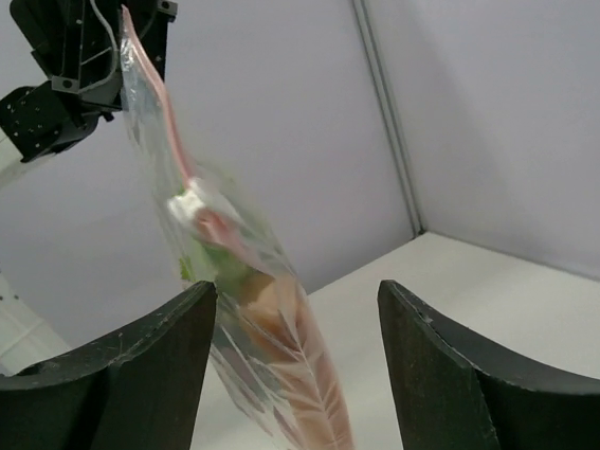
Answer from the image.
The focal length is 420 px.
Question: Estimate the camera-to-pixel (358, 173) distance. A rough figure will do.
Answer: About 100 centimeters.

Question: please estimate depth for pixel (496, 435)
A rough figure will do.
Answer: About 6 centimeters.

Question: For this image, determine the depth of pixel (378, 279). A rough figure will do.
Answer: About 88 centimeters.

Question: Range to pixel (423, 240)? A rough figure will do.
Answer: About 98 centimeters.

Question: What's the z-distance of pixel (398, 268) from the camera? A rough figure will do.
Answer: About 89 centimeters.

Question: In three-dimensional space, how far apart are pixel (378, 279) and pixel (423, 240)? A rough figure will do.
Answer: About 18 centimeters.

